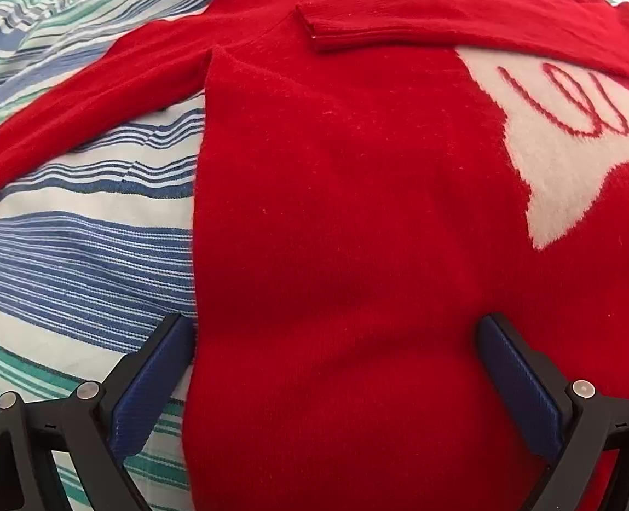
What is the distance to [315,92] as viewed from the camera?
125 millimetres

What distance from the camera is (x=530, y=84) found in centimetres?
11.6

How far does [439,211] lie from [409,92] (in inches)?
2.32

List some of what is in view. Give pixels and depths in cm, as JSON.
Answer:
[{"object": "chest", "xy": [384, 106], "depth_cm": 11.6}, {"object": "red sweater", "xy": [353, 189], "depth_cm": 10.0}]

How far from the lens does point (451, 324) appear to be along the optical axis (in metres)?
0.079

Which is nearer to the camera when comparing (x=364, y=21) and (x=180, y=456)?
(x=180, y=456)

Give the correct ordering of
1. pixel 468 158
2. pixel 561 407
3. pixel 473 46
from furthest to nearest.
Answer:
pixel 473 46 → pixel 468 158 → pixel 561 407

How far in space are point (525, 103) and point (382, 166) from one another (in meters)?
0.076

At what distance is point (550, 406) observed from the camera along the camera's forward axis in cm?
5.6

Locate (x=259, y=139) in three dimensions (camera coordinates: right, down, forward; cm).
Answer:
(-2.0, -4.1, 11.5)

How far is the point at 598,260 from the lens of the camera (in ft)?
0.252

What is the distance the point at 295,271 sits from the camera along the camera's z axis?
0.091 metres

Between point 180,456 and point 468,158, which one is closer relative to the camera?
point 180,456

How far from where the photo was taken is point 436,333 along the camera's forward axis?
0.079 m

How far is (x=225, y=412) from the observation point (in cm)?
7.7

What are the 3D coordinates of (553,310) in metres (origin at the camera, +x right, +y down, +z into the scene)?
(0.065, 0.017, 0.075)

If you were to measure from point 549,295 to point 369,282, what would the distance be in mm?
52

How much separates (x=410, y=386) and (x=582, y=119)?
13.1 centimetres
